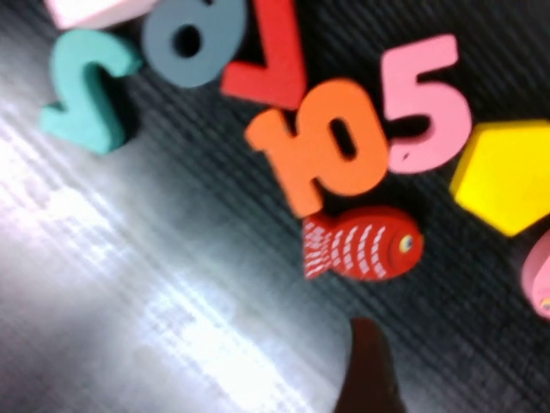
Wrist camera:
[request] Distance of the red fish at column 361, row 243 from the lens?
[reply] ~171 mm.
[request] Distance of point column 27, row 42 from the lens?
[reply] ~175 mm.
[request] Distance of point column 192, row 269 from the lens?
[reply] ~197 mm.
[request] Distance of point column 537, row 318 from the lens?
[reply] ~186 mm.
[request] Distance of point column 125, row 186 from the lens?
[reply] ~188 mm.
